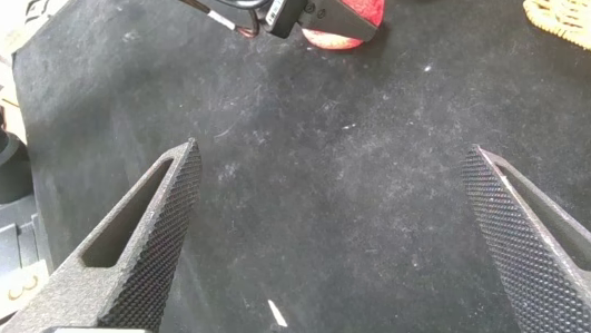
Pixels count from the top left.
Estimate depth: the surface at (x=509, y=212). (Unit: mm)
The surface at (x=509, y=212) sits about 104 mm away.

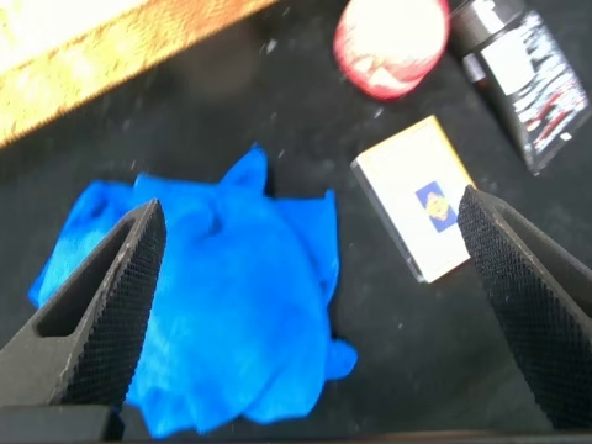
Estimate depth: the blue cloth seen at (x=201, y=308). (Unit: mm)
The blue cloth seen at (x=201, y=308) sits about 194 mm away.

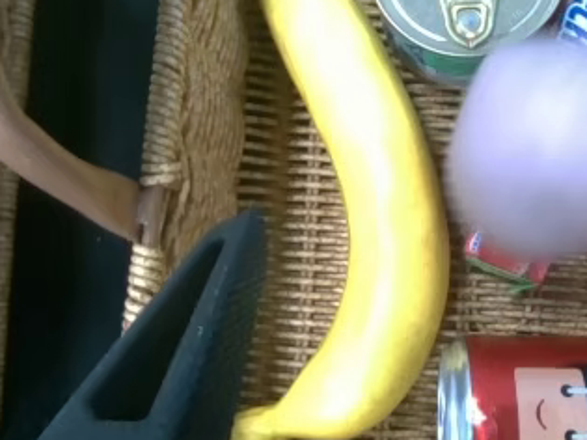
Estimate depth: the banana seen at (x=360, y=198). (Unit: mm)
The banana seen at (x=360, y=198) sits about 198 mm away.

